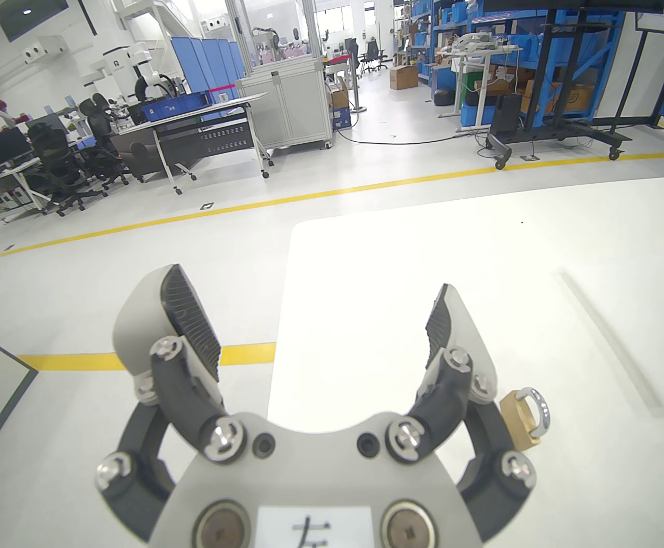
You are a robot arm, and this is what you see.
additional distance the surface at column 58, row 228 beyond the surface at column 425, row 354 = 2.56 m.
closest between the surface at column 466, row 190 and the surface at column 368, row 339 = The surface at column 368, row 339.
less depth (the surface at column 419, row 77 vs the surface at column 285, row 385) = The surface at column 285, row 385.
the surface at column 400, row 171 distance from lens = 2.25 m.
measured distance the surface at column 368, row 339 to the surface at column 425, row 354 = 0.07 m.
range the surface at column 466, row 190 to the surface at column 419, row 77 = 5.52 m.
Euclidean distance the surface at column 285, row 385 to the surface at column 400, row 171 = 2.36 m.
